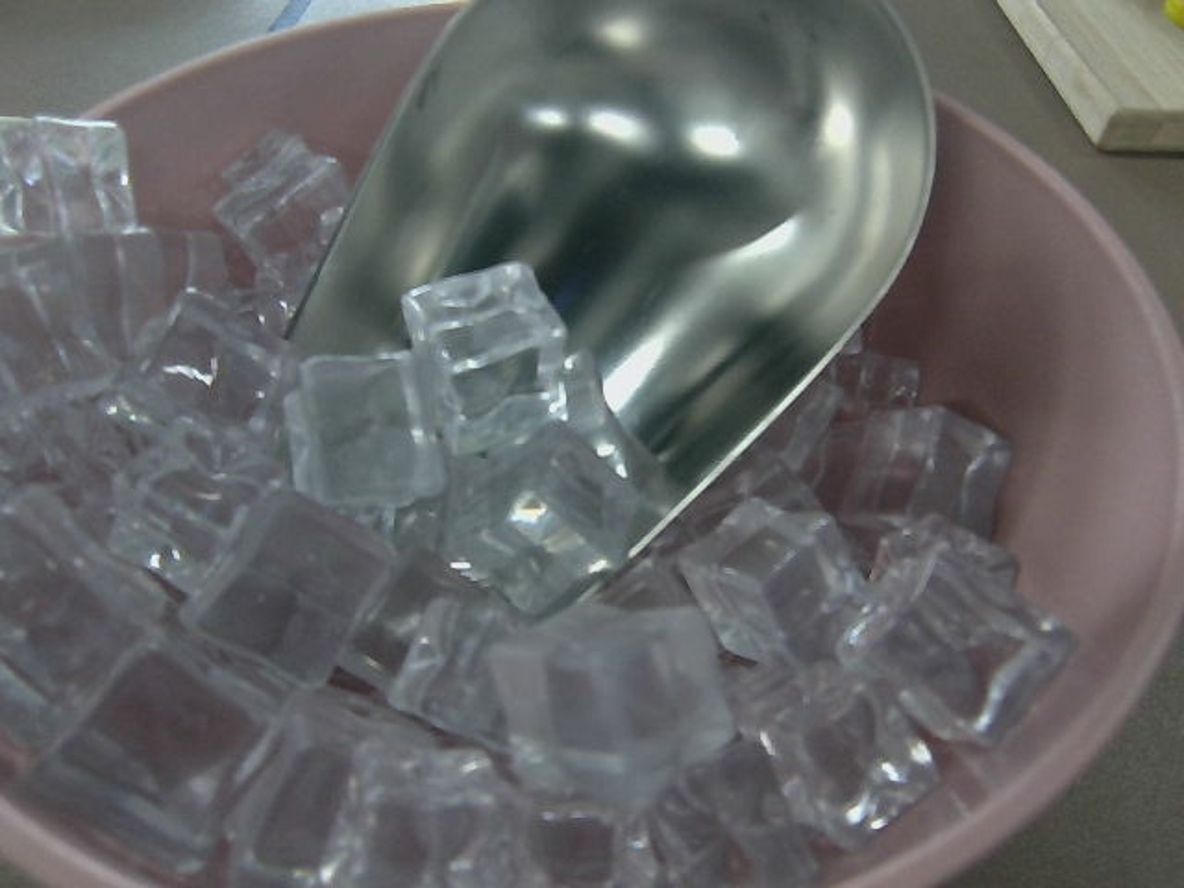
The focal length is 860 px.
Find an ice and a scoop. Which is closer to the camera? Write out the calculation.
Ice: at (611, 692), depth ~ 10.5 cm
Scoop: at (705, 171), depth ~ 17.9 cm
Depths: 10.5 < 17.9
Answer: ice
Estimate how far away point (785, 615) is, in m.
0.13
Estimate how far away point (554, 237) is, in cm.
18.3
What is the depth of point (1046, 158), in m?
0.34
